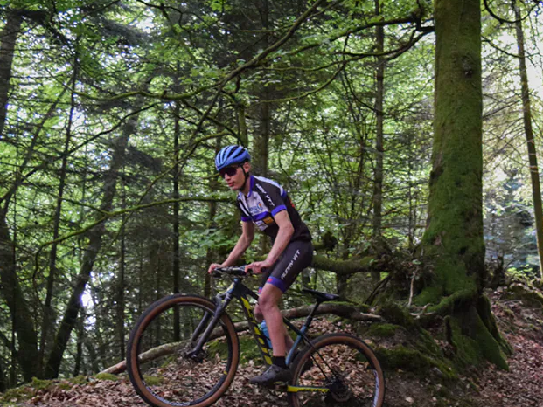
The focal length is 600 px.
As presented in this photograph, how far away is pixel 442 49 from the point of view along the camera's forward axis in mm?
9102

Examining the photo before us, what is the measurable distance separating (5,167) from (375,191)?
9.87m

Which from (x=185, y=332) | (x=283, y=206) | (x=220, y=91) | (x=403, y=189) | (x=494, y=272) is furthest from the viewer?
(x=403, y=189)

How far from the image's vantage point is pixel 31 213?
15.4m

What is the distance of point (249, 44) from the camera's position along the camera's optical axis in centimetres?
1169

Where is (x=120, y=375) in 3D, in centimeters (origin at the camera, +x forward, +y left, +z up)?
(681, 172, -197)

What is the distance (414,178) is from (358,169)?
11.0 feet

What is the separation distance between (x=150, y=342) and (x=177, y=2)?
742 centimetres

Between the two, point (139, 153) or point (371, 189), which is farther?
point (139, 153)

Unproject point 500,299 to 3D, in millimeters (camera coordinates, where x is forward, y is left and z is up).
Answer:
(13466, -5327, -2226)

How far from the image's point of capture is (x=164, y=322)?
308 inches

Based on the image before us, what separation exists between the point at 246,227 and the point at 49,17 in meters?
6.73

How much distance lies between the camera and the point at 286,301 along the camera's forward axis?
13.7 m

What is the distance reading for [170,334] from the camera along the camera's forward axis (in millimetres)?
15400

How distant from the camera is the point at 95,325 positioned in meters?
17.8

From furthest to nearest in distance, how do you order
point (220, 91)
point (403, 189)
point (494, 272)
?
point (403, 189) > point (494, 272) > point (220, 91)

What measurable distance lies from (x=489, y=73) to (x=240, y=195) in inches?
608

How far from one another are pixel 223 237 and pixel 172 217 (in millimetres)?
3503

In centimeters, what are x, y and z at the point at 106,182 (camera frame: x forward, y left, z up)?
(1535, 414, 52)

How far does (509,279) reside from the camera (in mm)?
13952

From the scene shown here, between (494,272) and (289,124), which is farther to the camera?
(289,124)

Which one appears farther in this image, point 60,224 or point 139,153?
point 139,153

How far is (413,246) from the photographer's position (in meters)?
9.62
